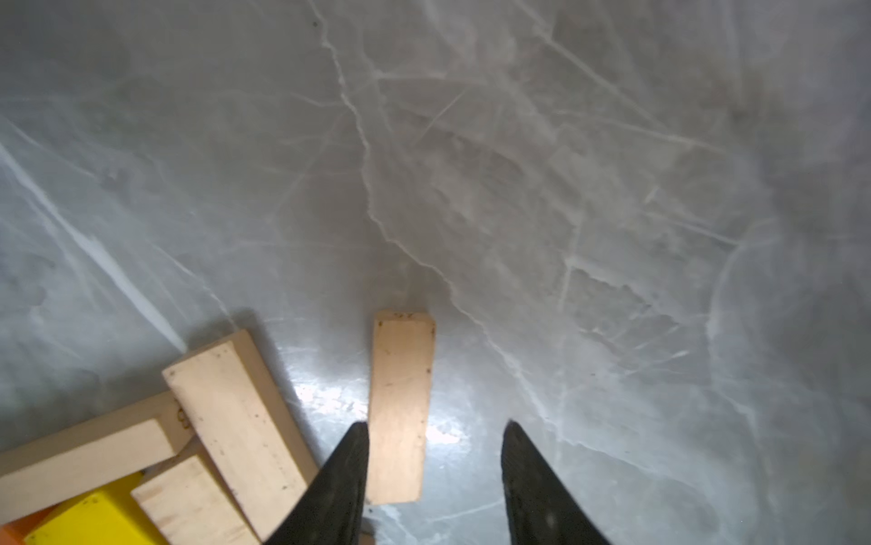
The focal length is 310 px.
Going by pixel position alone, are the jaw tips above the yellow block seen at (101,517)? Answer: Yes.
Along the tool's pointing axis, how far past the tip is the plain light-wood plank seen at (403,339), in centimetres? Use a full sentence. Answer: In the pointing direction, the distance still to close between the jaws and the plain light-wood plank seen at (403,339) is 3.4 centimetres.
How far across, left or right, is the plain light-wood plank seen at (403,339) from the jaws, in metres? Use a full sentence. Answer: The TCP must translate sideways to align with the plain light-wood plank seen at (403,339), by 0.012 metres to the left.
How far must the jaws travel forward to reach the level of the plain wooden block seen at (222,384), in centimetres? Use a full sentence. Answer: The gripper's remaining advance to be level with the plain wooden block seen at (222,384) is 1.9 centimetres.
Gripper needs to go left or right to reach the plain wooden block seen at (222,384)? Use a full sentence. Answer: To center on the plain wooden block seen at (222,384), the arm must translate left.
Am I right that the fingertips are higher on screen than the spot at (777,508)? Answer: Yes.
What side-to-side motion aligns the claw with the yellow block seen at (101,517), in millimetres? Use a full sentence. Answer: For the fingers to line up with the yellow block seen at (101,517), the hand should shift 119 millimetres to the left.
